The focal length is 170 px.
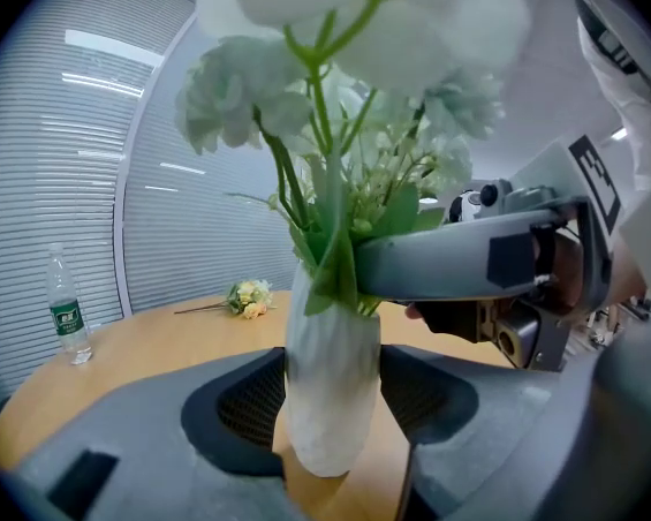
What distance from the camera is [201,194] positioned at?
664 mm

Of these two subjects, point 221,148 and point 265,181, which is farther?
point 265,181

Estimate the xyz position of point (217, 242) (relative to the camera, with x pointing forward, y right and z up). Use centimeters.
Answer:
(76.2, -51.9, 8.7)

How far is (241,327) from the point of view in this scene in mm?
404

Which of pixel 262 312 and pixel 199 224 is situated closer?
pixel 262 312

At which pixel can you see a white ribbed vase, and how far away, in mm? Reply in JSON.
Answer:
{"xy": [330, 398], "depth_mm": 77}

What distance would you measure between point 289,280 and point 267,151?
889 mm

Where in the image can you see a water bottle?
(68,312)

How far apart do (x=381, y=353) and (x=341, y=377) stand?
2.8 centimetres

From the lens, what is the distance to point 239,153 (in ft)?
2.612

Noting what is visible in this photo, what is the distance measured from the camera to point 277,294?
698mm

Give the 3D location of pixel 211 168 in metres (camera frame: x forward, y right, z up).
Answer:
(0.684, -0.535, 0.429)

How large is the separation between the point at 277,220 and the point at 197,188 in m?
0.531

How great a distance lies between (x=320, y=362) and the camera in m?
0.077

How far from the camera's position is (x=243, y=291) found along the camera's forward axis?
497 millimetres

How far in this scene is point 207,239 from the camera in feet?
2.363

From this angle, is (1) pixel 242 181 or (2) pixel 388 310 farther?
(1) pixel 242 181

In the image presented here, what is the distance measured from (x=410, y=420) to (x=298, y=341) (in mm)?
67

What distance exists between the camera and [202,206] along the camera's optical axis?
67.9 centimetres
